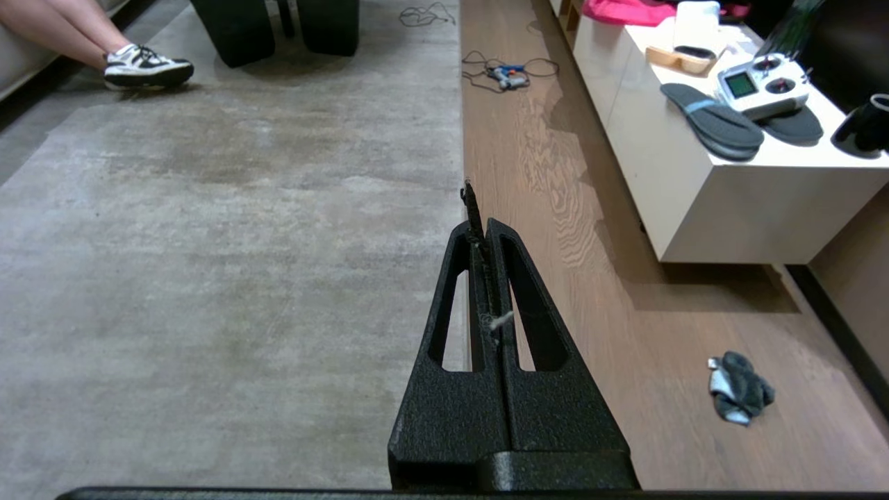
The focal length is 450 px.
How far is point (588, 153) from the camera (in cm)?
156.7
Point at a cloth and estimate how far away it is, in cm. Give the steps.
Location: (740, 397)
Opposite edges: (713, 405), (754, 370)
Span in the image = sqrt((754 - 713)^2 + (405 - 370)^2) = 54 px
True span ≈ 11.3 cm
Depth = focal length * true span / span in the image = 450 * 11.3 / 54 = 94.2 cm
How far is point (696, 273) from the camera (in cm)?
121.8
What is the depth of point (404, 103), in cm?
174.4
